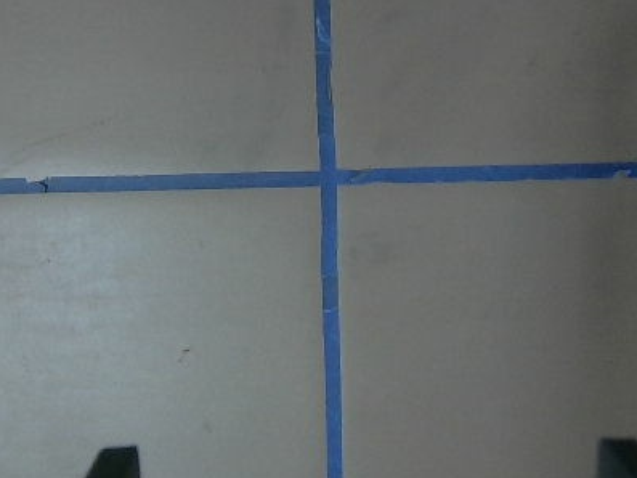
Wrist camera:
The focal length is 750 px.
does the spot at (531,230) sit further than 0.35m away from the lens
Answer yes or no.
yes
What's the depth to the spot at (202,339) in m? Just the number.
0.485
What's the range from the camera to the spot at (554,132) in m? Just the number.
0.453
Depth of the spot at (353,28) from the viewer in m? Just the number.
0.444
